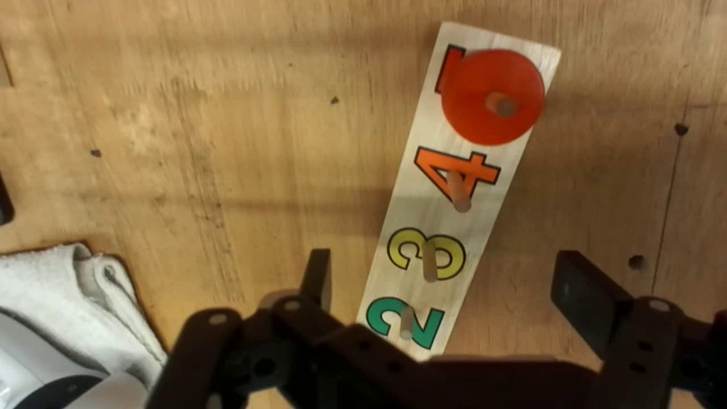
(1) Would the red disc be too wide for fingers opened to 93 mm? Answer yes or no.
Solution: no
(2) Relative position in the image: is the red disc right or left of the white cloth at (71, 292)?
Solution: right
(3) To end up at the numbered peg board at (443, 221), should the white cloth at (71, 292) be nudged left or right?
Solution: right
